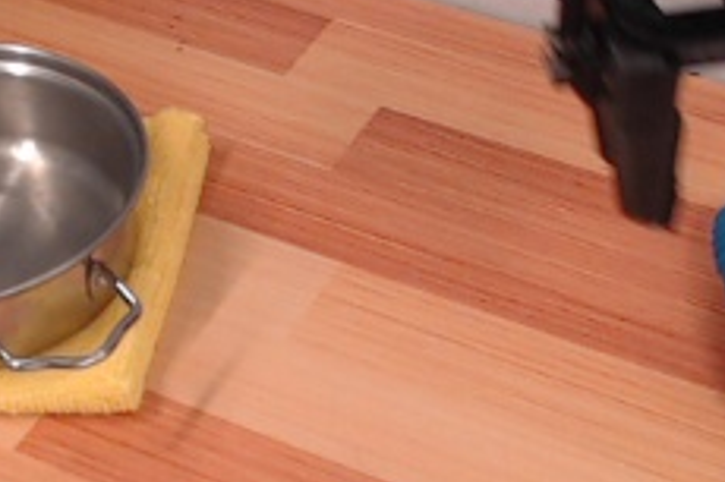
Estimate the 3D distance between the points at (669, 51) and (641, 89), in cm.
1.0
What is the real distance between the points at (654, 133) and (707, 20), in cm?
2.6
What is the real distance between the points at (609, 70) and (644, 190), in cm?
3.1
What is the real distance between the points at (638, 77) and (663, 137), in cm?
1.9
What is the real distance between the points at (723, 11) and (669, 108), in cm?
2.5
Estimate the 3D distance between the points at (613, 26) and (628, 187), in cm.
4.0
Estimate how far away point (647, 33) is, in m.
0.391
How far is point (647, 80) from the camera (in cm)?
39.1
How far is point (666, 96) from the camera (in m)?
0.395
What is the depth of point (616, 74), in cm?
39.3
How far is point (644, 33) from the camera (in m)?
0.391
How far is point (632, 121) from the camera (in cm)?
39.9
